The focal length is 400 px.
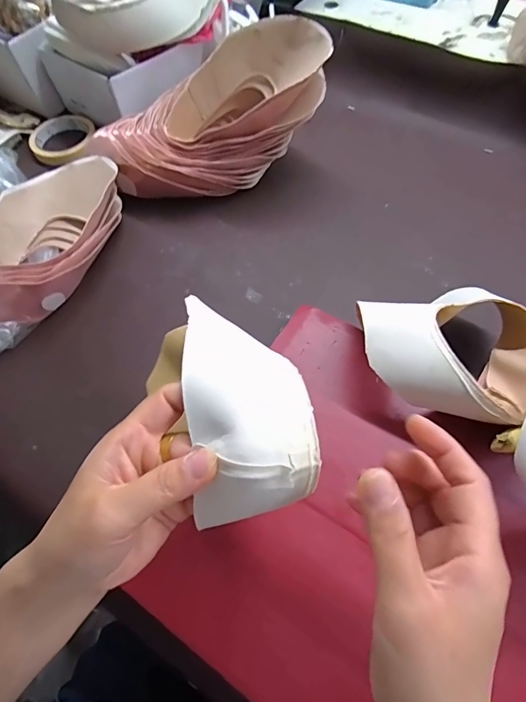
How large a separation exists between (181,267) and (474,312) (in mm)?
332

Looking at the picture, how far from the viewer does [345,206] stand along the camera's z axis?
0.499 m

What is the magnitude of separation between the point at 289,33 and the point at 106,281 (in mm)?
350

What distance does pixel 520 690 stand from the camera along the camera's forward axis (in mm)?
265

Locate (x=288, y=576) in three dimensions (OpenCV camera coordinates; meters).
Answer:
(0.019, 0.172, 0.302)

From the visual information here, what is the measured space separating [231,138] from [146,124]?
119 mm

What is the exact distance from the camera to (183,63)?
0.560m

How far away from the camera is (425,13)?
1.848 feet

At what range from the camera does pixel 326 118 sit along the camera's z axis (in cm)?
61.4

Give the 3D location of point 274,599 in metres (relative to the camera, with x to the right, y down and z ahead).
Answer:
(0.009, 0.186, 0.297)

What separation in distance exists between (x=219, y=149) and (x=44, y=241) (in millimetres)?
245

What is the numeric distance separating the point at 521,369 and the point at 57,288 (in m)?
0.462

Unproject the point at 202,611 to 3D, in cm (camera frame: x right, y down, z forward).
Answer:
(-4.5, 19.2, 29.2)

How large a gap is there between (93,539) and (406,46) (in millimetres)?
681

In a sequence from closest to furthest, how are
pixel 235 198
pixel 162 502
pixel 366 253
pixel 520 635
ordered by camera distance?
pixel 162 502, pixel 520 635, pixel 366 253, pixel 235 198

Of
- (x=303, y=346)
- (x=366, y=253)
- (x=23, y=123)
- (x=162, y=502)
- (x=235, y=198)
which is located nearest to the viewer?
(x=162, y=502)

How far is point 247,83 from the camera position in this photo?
49.7 cm

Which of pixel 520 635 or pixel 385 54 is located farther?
pixel 385 54

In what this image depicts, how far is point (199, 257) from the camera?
48.0cm

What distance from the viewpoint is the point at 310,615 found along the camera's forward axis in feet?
0.945

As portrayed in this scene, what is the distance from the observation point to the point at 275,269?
0.469 m

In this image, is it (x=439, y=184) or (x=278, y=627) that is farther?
(x=439, y=184)

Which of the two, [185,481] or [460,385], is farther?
[460,385]
